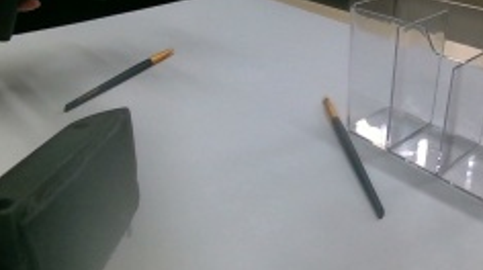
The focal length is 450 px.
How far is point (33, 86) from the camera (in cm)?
42.2
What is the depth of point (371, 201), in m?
0.278
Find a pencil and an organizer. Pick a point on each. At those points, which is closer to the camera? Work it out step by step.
Pencil: pixel (156, 58), depth: about 47.0 cm
Organizer: pixel (457, 64), depth: about 25.5 cm
Depths: 25.5 < 47.0
Closer to the camera: organizer
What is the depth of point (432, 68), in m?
0.271
